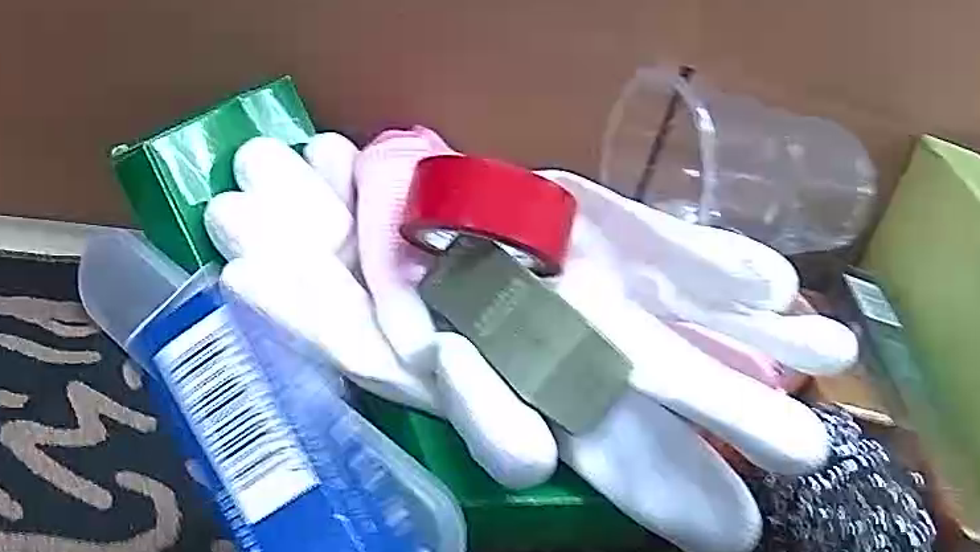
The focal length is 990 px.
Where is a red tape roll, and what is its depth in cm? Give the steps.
Location: (458, 195)
Opposite edges: (409, 195), (570, 227)
Apparent size = sqrt((570 - 409)^2 + (227 - 195)^2) = 164 px
Real size: about 4.3 cm
Depth = focal length * real size / apparent size = 990 * 4.3 / 164 = 26.0 cm
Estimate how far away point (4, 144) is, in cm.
29.4
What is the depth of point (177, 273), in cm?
25.9
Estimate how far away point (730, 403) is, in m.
0.215
